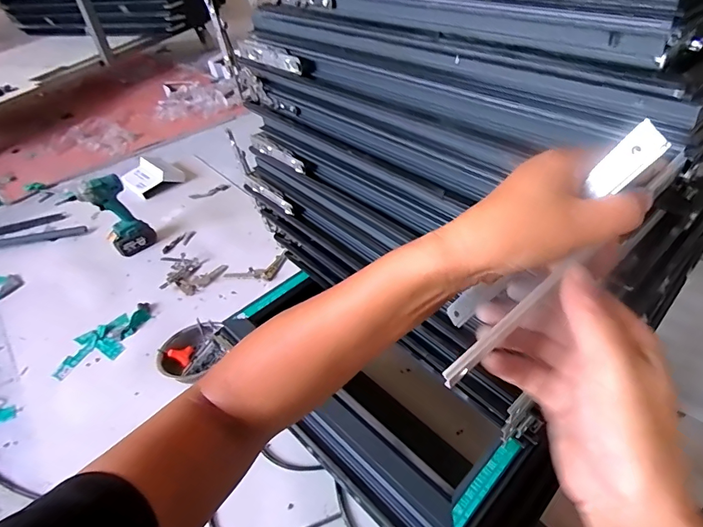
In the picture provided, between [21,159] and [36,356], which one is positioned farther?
[21,159]

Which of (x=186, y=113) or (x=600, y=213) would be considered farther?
(x=186, y=113)

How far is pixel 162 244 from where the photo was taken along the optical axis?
5.065 feet

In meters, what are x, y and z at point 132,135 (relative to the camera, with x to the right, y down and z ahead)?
(-1.061, -0.627, 2.231)

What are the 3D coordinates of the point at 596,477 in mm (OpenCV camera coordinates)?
(115, 101, 192)

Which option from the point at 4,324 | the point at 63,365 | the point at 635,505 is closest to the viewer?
the point at 635,505

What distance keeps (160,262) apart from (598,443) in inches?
58.25

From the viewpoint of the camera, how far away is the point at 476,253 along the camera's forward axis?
23.6cm

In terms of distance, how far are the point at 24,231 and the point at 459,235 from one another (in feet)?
6.573

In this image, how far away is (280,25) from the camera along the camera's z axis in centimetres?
53.8

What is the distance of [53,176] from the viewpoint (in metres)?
2.338

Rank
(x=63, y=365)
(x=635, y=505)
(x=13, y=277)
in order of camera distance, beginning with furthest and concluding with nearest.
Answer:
(x=13, y=277), (x=63, y=365), (x=635, y=505)

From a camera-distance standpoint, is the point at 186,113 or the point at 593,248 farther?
the point at 186,113

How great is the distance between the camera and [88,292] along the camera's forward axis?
4.645 feet

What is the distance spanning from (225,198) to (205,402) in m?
1.478

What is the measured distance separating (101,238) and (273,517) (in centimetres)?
127.2

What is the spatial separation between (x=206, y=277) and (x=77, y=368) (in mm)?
397

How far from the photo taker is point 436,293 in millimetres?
260

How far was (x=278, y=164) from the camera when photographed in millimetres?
661

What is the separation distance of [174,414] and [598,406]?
266 millimetres

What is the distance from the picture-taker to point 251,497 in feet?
2.752

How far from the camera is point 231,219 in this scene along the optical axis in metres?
1.573

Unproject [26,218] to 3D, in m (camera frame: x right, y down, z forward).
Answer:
(-1.284, -0.181, 1.856)
